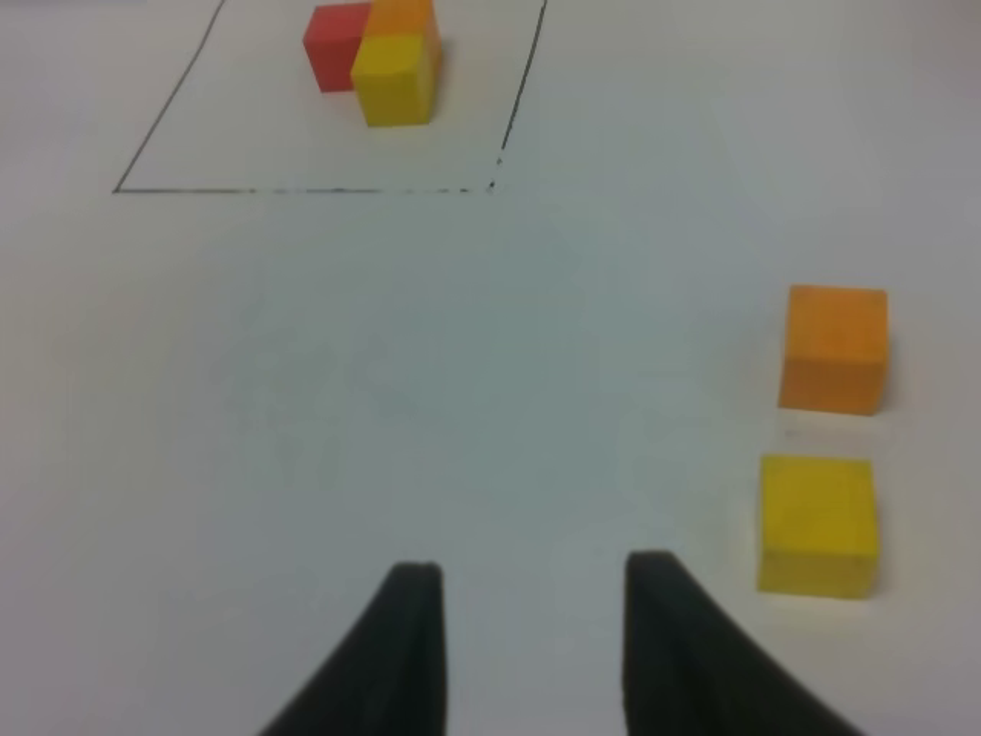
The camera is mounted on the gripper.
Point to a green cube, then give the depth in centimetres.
I can't find the green cube in this picture.

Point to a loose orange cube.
(834, 350)

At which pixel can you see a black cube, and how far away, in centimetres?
This photo doesn't show any black cube.

